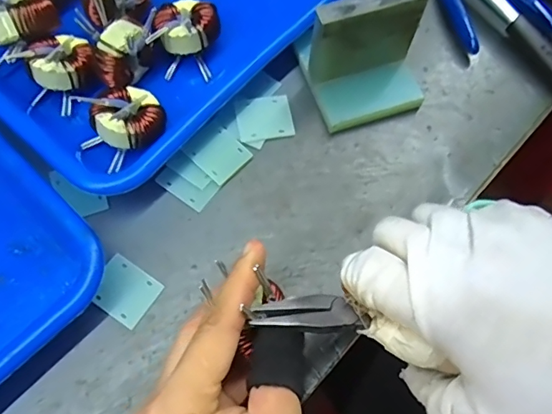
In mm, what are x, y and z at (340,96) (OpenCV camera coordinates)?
(41, -71, 311)

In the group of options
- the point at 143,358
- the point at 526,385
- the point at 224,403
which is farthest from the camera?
the point at 143,358

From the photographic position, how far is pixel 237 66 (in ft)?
1.045

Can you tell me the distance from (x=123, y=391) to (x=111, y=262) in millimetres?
70

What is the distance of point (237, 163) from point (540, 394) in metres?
0.195

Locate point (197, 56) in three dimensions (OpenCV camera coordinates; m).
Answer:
(-0.052, -0.100, 0.321)

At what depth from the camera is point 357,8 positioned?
265mm

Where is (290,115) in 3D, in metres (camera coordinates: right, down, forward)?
(0.009, -0.059, 0.311)

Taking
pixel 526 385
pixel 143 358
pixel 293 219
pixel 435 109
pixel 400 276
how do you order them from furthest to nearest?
pixel 435 109 → pixel 293 219 → pixel 143 358 → pixel 400 276 → pixel 526 385

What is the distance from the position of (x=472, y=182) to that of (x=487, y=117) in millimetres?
50

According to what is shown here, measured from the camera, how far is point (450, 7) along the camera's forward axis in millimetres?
341

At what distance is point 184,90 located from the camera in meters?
0.316

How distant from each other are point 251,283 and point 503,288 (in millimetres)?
100

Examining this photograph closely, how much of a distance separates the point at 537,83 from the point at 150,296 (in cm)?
28.7

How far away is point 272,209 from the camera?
0.291 metres

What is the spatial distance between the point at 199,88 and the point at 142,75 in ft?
0.125

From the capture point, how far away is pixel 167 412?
0.176 meters

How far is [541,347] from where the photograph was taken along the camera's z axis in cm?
17.1

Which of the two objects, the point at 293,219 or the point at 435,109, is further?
the point at 435,109

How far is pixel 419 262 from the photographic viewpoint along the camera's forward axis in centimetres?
19.8

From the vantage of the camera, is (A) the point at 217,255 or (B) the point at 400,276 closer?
(B) the point at 400,276

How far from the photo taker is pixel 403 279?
19.7 cm

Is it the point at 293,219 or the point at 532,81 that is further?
the point at 532,81
